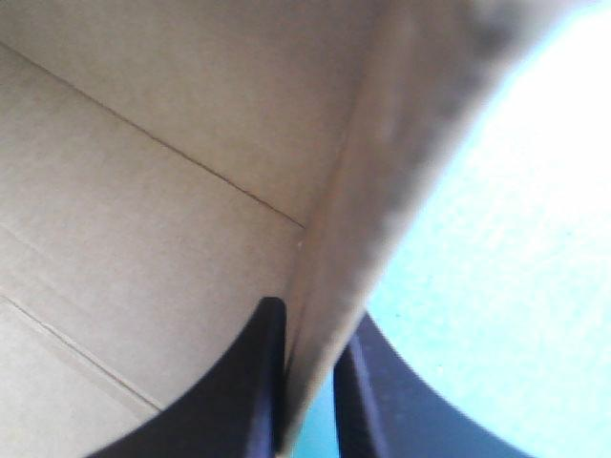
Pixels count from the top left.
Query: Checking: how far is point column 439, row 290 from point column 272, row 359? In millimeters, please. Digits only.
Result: 149
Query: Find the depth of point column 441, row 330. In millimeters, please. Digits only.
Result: 214
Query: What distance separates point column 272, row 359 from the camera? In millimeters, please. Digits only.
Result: 89
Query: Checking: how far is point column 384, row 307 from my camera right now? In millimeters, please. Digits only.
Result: 217
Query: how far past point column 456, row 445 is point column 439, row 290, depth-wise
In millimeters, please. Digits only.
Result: 158
